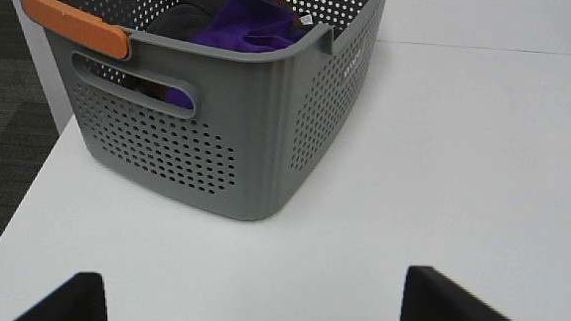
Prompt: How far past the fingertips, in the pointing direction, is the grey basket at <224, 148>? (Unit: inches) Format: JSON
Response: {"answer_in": 10.8}

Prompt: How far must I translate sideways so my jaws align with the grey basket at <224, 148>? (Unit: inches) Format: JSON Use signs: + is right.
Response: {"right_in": -0.7}

